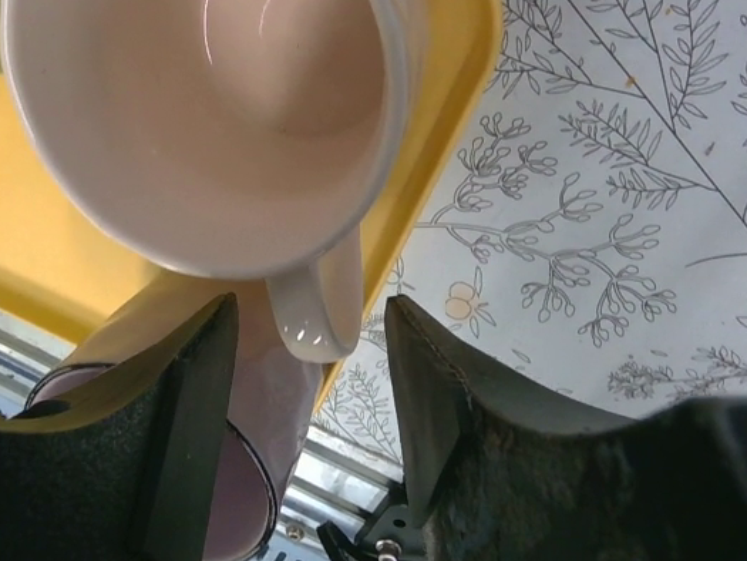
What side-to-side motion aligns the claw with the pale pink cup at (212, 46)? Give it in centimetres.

left 3.4 centimetres

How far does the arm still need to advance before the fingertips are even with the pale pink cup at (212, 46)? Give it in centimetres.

approximately 8.8 centimetres

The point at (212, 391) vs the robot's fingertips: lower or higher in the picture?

lower

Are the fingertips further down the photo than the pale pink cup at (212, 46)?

yes

